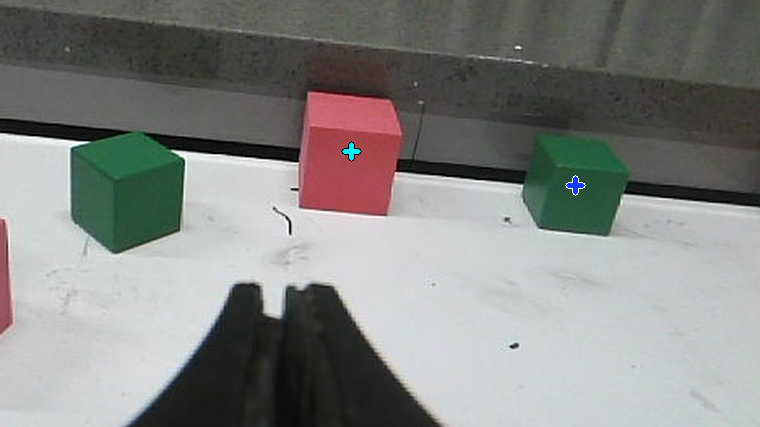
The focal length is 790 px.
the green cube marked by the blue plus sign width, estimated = 6 centimetres.
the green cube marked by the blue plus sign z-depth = 52 centimetres.
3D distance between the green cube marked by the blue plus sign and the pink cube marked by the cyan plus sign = 15 centimetres.
